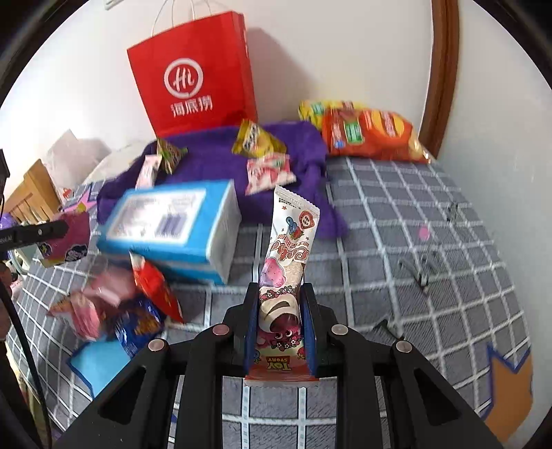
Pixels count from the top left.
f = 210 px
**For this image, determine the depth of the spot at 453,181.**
281 mm

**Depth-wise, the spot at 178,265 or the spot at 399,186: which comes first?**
the spot at 178,265

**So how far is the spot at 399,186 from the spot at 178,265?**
301 mm

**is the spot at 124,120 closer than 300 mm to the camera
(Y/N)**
N

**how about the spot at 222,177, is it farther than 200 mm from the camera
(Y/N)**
Y

